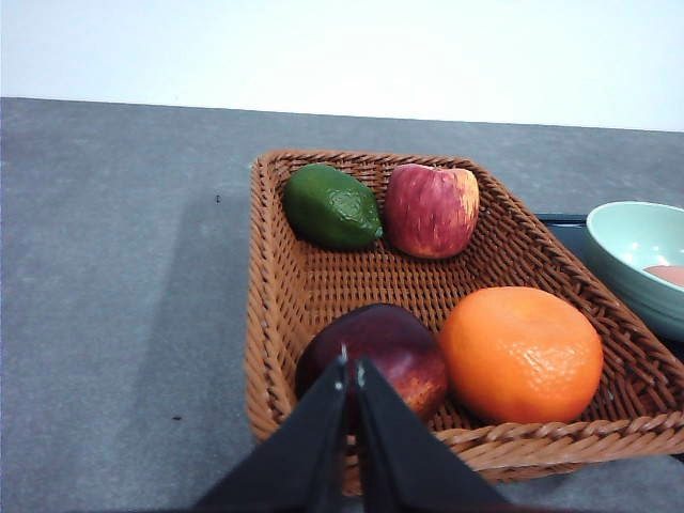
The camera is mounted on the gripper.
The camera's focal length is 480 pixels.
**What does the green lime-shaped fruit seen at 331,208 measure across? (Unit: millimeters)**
55

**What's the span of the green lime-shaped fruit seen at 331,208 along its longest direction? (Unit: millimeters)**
81

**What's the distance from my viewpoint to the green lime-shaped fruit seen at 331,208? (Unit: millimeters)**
348

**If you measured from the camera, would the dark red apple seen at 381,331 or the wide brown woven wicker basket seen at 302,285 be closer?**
dark red apple

